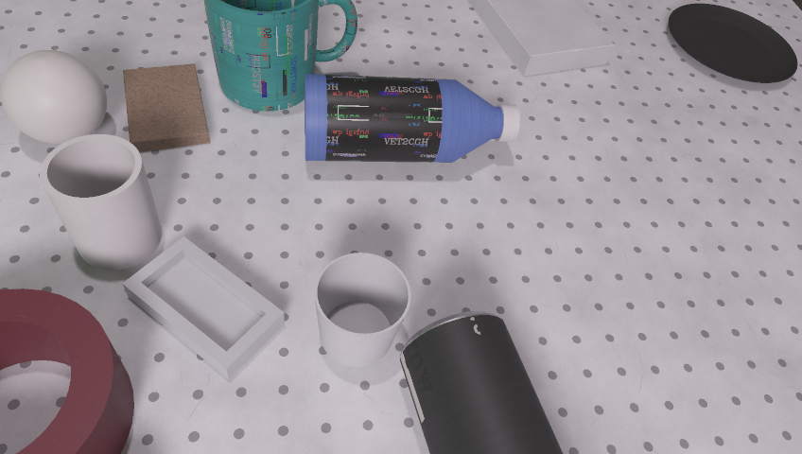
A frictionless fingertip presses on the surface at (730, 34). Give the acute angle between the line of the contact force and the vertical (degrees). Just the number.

0

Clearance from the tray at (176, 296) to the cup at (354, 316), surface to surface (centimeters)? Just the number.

2.1

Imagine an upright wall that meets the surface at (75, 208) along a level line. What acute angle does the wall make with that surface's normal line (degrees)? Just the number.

90

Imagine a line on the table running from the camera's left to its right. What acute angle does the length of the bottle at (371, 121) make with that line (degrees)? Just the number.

6

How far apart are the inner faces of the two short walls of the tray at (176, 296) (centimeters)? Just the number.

7.4

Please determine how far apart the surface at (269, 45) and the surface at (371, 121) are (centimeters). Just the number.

9.9

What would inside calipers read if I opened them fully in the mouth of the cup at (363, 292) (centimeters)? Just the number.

5.3

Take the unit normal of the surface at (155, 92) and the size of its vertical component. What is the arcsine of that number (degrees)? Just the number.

90

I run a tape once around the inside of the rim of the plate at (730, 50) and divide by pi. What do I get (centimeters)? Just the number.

14.0

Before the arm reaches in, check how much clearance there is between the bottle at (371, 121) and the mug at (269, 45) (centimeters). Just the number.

1.7

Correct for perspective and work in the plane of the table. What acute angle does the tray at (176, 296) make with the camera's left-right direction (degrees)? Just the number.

36

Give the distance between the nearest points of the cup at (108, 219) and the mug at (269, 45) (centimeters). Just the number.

12.4

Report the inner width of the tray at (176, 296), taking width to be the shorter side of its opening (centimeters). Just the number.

3.3

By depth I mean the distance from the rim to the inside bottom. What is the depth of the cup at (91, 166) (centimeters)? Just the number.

6.2

